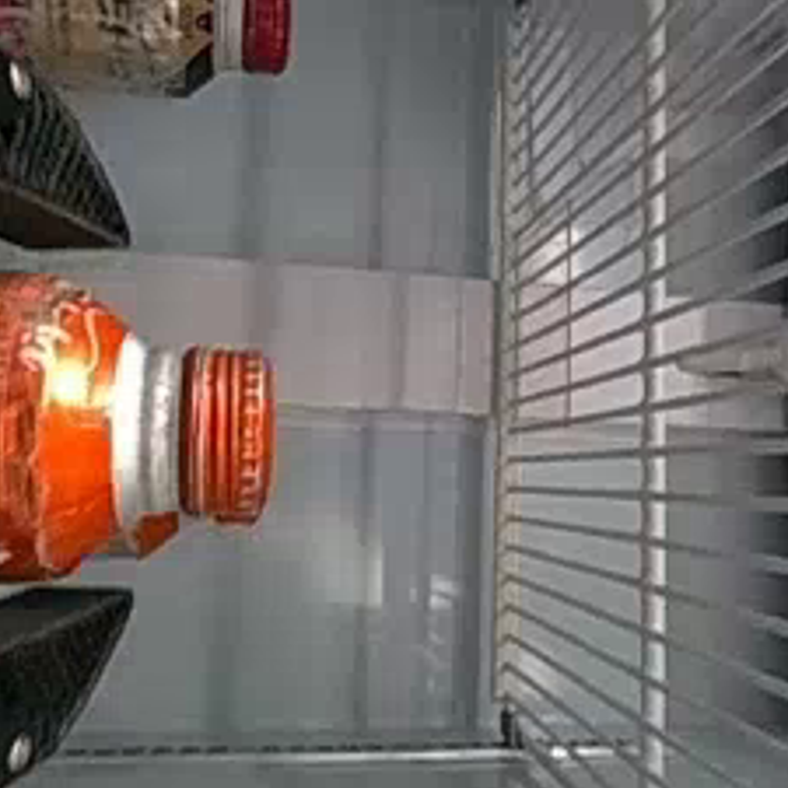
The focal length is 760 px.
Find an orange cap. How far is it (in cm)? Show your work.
Position in the image: (229, 425)
Edges: (224, 519), (231, 351)
Size in pixels = sqrt((231 - 224)^2 + (519 - 351)^2) = 168 px
Actual size ≈ 3.7 cm
Distance from the camera = focal length * actual size / size in pixels = 760 * 3.7 / 168 = 16.7 cm
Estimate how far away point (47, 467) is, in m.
0.138
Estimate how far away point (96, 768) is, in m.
0.376
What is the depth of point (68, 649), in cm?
14.7
